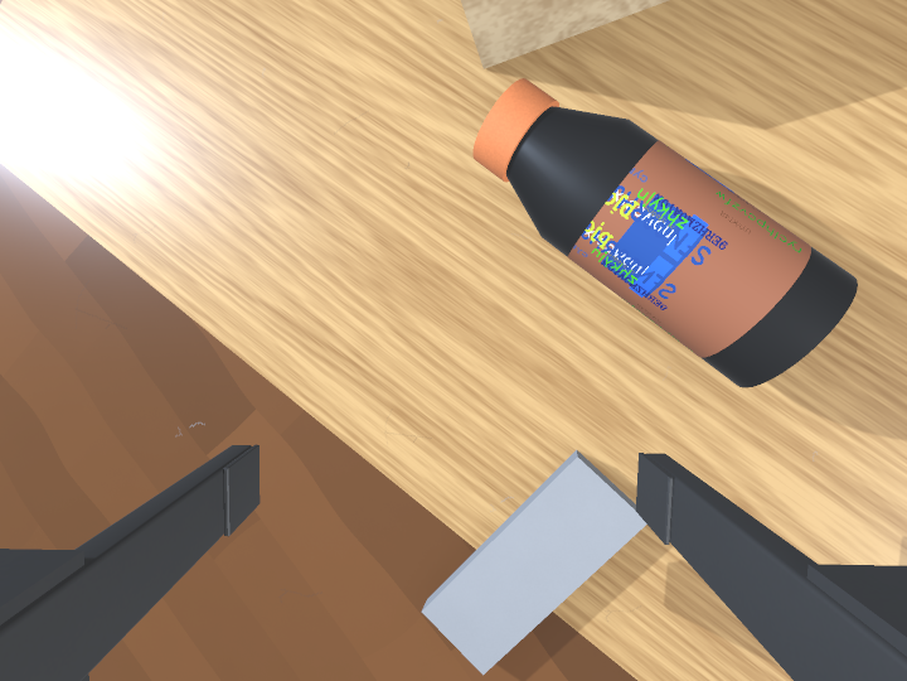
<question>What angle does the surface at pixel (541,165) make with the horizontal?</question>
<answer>32°.</answer>
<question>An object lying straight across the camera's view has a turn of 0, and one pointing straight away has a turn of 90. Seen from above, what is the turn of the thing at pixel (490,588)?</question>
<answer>48°.</answer>
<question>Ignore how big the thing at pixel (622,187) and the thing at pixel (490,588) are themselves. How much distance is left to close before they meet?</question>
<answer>5 centimeters.</answer>
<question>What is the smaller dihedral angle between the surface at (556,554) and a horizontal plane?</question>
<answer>0°.</answer>
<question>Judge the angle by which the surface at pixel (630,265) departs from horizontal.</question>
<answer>42°.</answer>
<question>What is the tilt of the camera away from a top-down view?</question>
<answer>13°.</answer>
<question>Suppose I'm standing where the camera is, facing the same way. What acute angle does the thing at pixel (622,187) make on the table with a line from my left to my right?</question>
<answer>38°.</answer>
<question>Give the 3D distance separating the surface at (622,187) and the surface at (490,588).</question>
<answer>15 centimeters.</answer>
